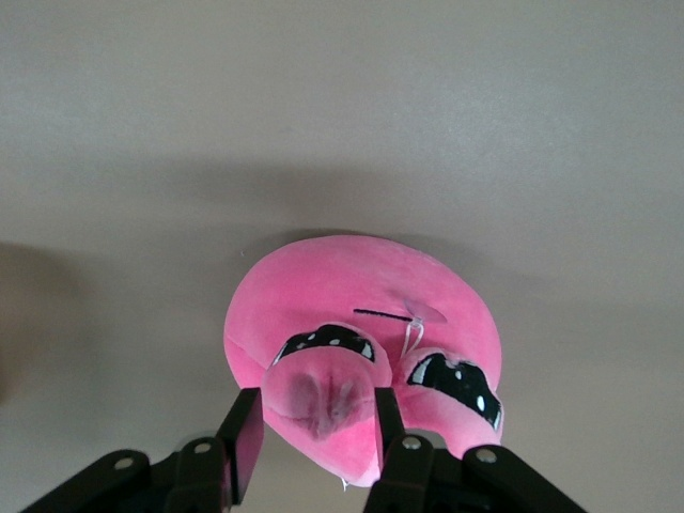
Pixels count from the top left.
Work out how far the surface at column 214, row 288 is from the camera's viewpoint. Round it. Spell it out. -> fourteen inches
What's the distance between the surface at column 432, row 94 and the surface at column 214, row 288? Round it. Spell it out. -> nine inches
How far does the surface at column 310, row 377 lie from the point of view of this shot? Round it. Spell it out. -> seven inches
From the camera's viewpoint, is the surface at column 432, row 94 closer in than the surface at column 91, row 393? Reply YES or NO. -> YES
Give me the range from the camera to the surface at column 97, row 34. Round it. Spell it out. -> twelve inches
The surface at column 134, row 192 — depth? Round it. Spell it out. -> fourteen inches
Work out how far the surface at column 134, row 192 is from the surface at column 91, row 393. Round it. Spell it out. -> eight inches
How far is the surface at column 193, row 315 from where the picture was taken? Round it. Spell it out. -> fourteen inches
